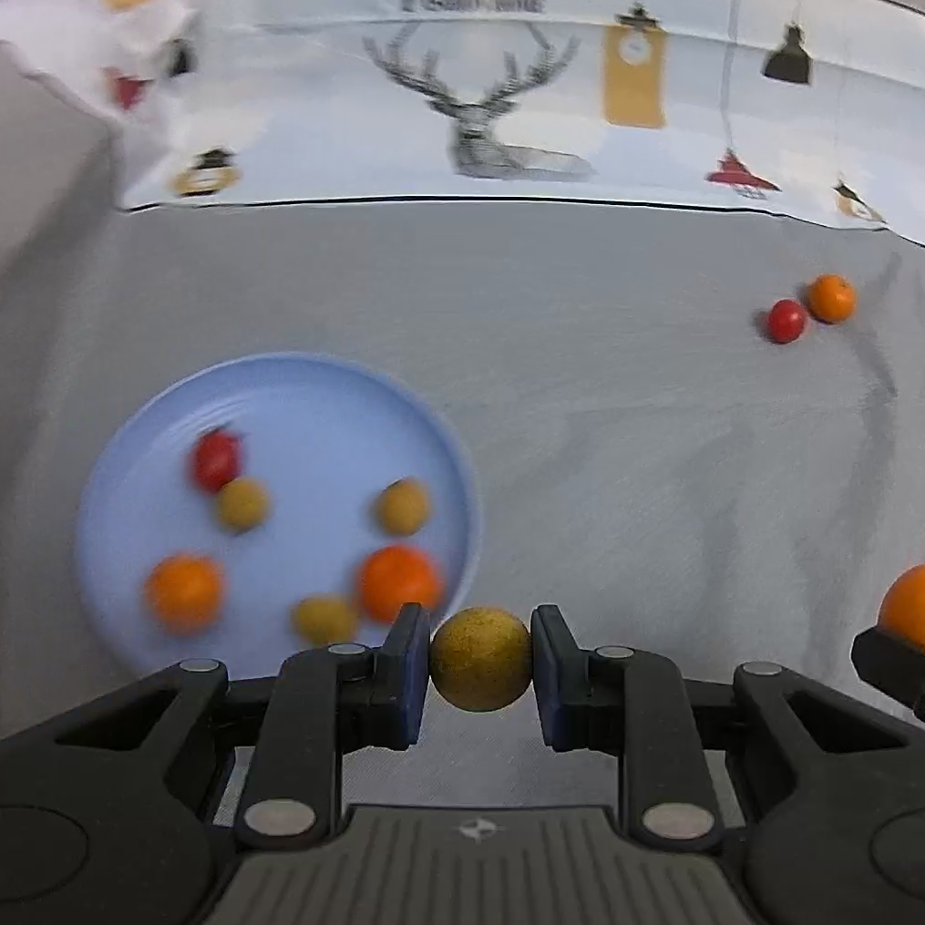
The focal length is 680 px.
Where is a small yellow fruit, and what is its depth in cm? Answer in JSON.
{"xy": [480, 658], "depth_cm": 12.9}
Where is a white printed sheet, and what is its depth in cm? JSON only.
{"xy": [594, 111], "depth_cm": 57.4}
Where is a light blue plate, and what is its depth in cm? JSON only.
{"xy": [284, 413], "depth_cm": 35.7}
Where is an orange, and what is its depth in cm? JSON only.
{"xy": [831, 299], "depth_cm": 46.1}
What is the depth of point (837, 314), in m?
0.464
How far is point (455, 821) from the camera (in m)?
0.060
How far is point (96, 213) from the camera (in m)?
0.402
